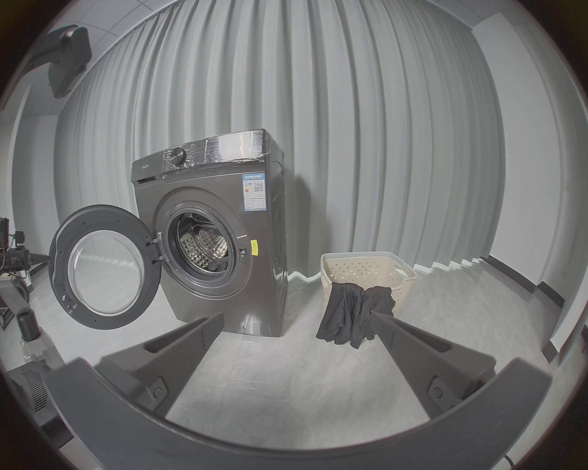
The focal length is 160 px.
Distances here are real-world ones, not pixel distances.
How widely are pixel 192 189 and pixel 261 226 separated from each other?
0.897 feet

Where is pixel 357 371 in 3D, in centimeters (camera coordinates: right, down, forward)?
(25.8, 56.3, 49.8)

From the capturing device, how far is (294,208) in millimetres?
1064

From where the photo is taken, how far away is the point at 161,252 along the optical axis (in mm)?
561

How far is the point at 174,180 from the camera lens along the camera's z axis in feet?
1.488

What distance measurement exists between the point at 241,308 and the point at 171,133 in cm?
126.0

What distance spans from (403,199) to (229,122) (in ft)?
4.255

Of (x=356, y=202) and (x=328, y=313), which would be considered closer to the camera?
(x=328, y=313)

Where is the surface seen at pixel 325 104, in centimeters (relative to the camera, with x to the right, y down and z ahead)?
(19.3, -82.6, 82.4)

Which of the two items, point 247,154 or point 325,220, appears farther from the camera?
point 325,220

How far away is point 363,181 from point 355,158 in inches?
6.48

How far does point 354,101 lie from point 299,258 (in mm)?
1116

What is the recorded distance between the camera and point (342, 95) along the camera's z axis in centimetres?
76.6

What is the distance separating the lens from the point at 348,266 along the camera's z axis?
30.52 inches

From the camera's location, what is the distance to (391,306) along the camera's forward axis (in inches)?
20.09

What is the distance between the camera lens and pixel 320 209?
3.410 feet

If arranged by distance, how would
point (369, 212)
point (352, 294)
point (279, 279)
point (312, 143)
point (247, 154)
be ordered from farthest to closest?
point (369, 212) → point (312, 143) → point (279, 279) → point (352, 294) → point (247, 154)

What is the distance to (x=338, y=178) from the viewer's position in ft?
3.196

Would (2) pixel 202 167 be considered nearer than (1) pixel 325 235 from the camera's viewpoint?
Yes

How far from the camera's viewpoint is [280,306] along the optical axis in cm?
69.1

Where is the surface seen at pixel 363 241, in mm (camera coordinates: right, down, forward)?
(492, 53, 1083)

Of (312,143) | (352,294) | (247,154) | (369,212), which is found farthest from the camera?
(369,212)

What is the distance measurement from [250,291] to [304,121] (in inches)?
38.40
